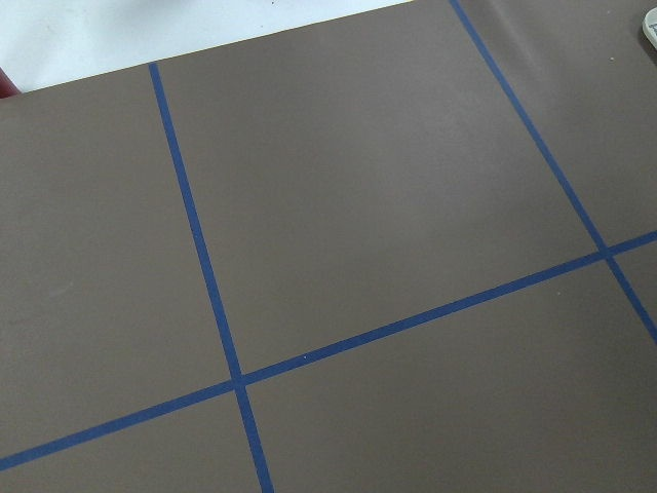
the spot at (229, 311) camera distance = 46.7 centimetres
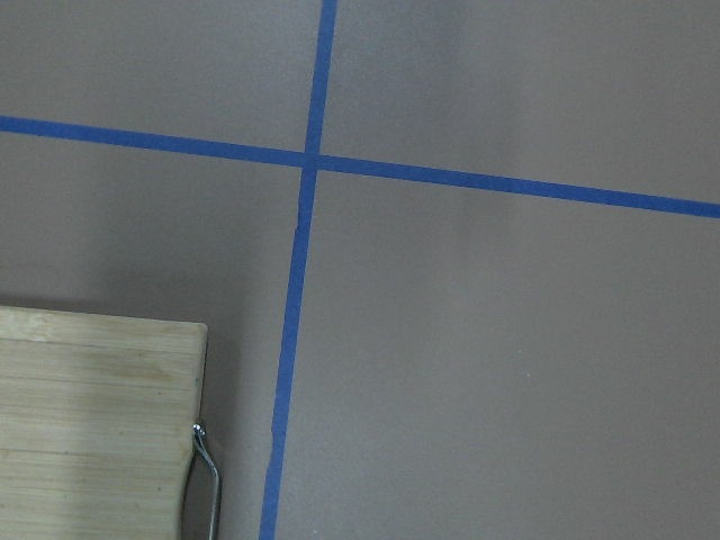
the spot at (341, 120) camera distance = 35.8 centimetres
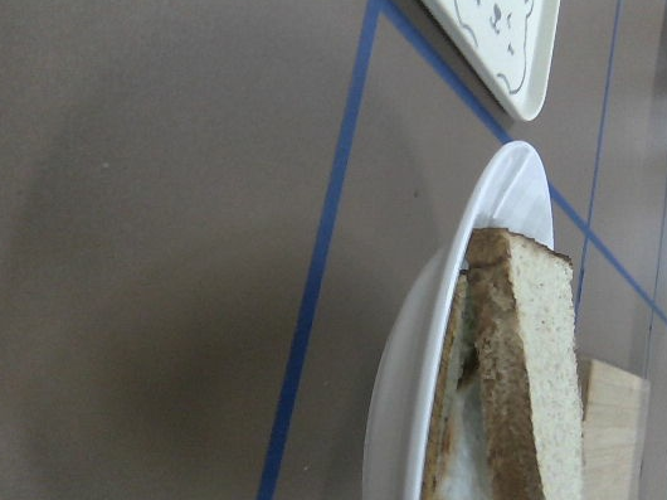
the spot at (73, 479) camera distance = 18.6 centimetres
